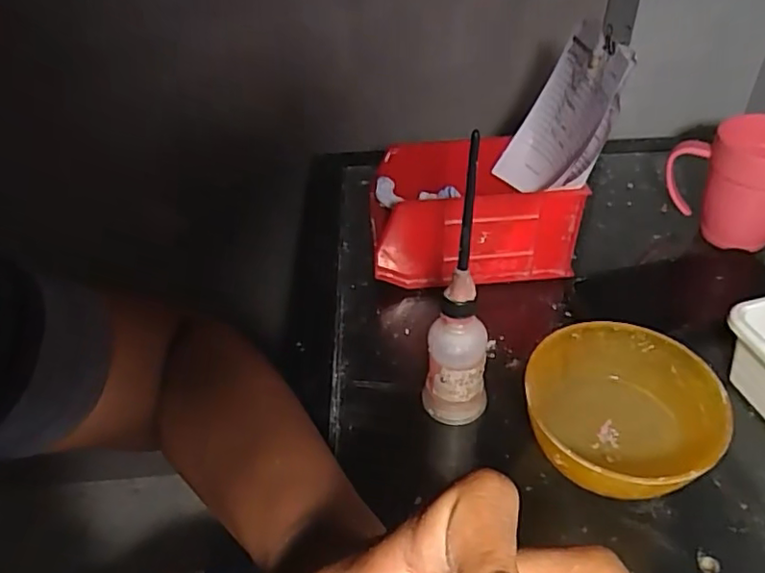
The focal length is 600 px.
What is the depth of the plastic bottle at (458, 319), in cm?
36.2
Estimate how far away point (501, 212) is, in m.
0.477
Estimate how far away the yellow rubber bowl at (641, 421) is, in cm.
36.1
